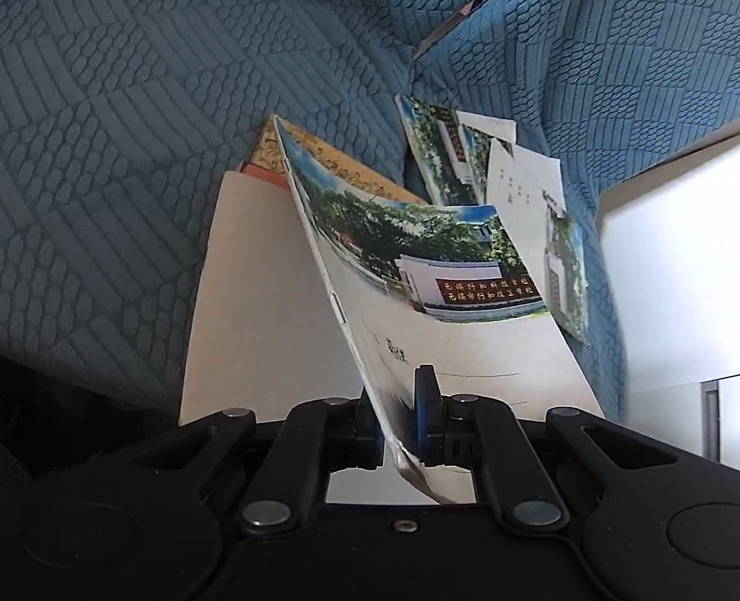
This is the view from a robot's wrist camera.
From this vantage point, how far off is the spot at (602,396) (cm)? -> 49.9
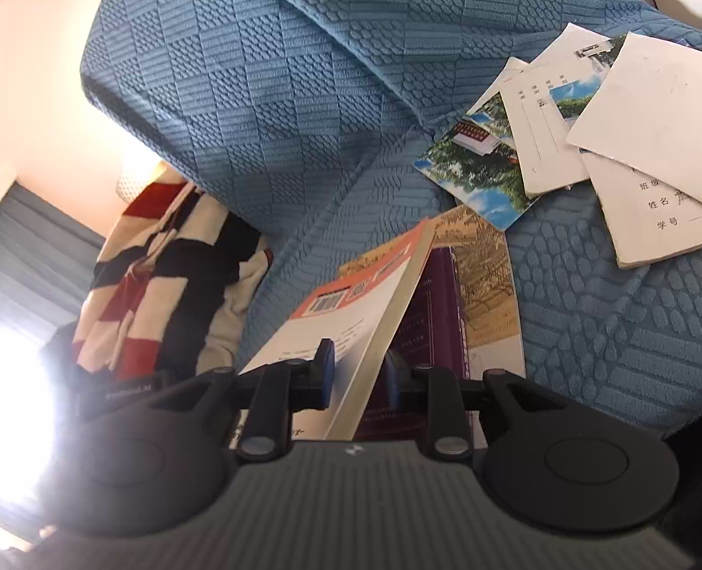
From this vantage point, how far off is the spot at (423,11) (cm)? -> 23.6
